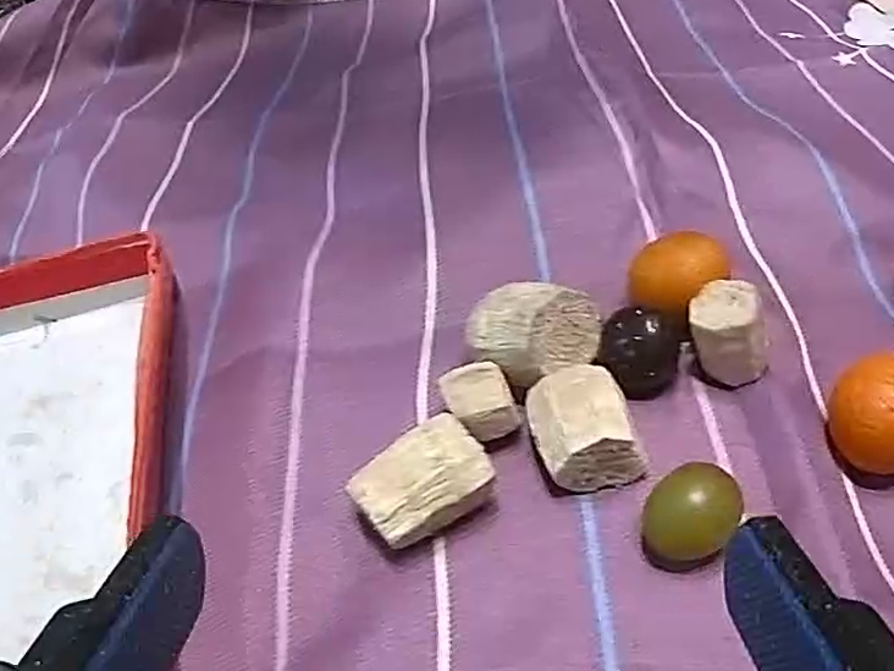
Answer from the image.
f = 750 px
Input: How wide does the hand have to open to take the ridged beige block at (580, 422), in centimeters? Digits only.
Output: 2.7
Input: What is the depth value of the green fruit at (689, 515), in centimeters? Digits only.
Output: 18.2
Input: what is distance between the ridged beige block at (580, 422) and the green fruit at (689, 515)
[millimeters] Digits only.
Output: 40
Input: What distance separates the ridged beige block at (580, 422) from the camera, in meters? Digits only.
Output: 0.203
